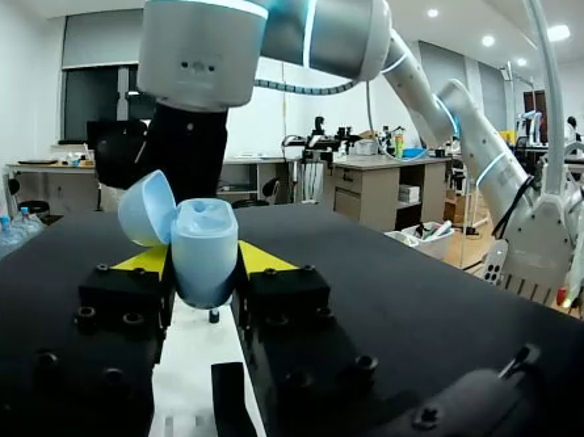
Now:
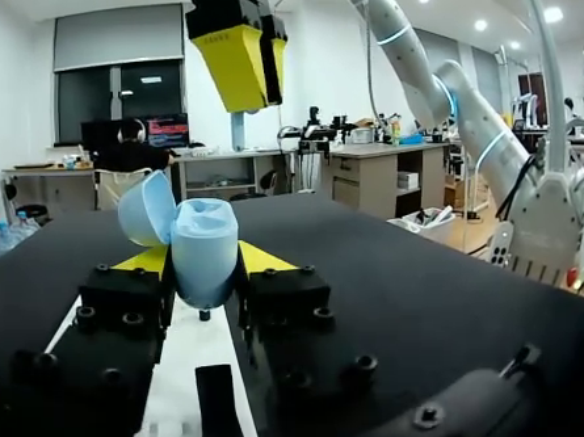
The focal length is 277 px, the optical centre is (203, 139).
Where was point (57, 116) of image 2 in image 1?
[62, 113]
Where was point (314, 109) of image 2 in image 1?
[319, 119]
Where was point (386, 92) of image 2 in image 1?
[388, 106]
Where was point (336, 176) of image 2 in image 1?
[338, 187]
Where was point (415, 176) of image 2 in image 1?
[416, 190]
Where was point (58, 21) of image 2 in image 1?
[68, 19]
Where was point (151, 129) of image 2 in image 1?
hidden
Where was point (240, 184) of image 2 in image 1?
[242, 190]
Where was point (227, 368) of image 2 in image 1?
[240, 365]
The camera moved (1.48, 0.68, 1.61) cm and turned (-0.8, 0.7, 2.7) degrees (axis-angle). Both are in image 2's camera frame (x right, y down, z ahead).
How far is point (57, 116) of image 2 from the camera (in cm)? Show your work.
Same point in image 1: (62, 113)
Lens distortion: too large to triangulate
Depth by eye ≈ 291.0 cm
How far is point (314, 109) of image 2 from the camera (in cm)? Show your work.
Same point in image 1: (319, 119)
Lens distortion: too large to triangulate
Depth by eye ≈ 217.8 cm
